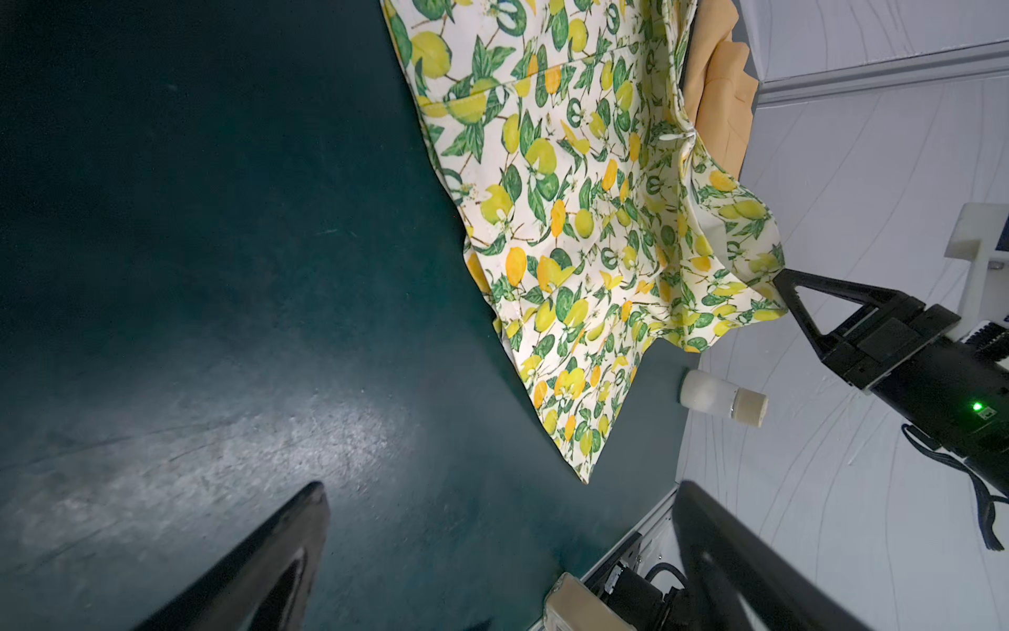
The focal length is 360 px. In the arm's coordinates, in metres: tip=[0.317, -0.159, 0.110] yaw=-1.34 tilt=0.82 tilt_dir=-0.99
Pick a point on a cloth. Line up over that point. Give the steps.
Cloth: pixel (621, 246)
Where the gripper would land: (337, 390)
Error right in the image ≈ 0.244 m
Error up in the image ≈ 0.053 m
Image right, in the arm's axes = (cos(yaw), sin(yaw)) = (cos(-1.34), sin(-1.34)) = (0.229, -0.973)
Image up, in the arm's axes = (-sin(yaw), cos(yaw)) = (0.973, 0.229)
Move = error right · image right + error up · image up = 0.244 · (0.229, -0.973) + 0.053 · (0.973, 0.229) = (0.107, -0.225) m
Target = tip + move = (0.317, -0.159) + (0.107, -0.225) = (0.424, -0.384) m
Length of the move = √(0.107² + (-0.225)²) = 0.249 m
Lined up to begin with (within 0.02 m)? 0.249 ≥ 0.02, so no
